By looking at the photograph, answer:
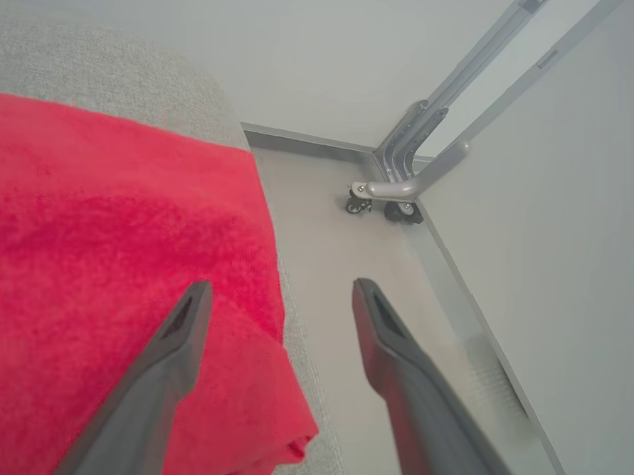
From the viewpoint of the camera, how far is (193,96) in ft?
0.886

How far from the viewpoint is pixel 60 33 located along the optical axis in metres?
0.239

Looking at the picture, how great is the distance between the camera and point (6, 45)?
0.673 feet

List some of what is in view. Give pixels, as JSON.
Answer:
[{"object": "pale floor", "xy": [335, 245]}]

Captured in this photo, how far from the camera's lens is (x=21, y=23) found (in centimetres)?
22.6

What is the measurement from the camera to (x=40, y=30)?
0.757ft
